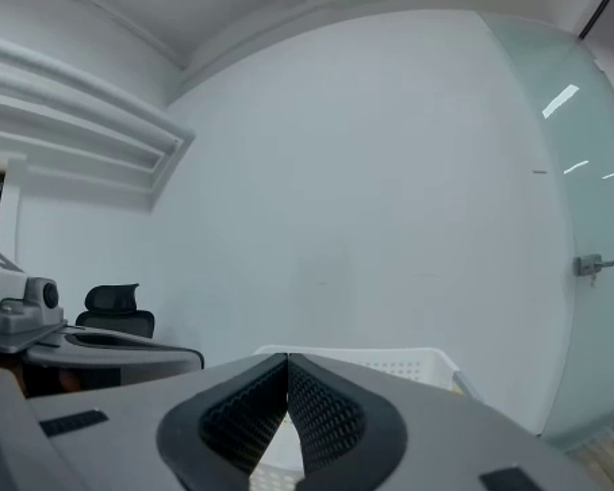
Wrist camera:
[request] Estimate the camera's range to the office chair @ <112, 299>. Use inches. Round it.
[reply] roughly 30 in
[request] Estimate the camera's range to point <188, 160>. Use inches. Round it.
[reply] roughly 46 in
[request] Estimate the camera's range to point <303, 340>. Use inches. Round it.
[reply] roughly 35 in
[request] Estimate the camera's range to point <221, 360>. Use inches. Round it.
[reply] roughly 41 in
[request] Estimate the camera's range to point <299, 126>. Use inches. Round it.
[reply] roughly 37 in
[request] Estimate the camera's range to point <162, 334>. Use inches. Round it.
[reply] roughly 48 in
